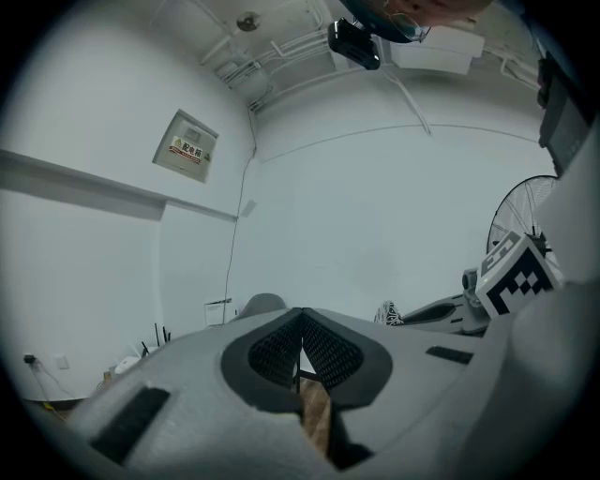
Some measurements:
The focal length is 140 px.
Q: Are the camera and the surface at (236, 131) separated by more than 2m? Yes or no?
A: no
Q: Could you check which is nearer to the camera, the surface at (324, 108) or the surface at (178, 228)?
A: Closer: the surface at (178, 228)
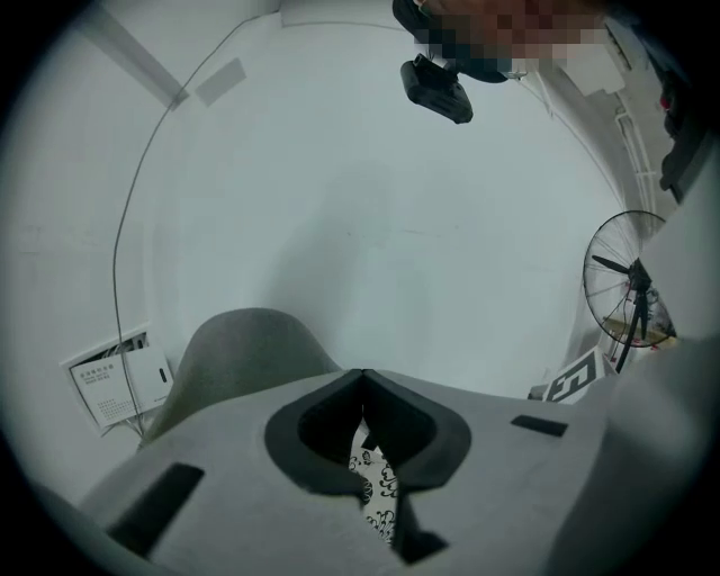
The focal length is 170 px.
Q: Are the camera and the surface at (307, 149) separated by more than 0.23m? Yes or no?
A: yes
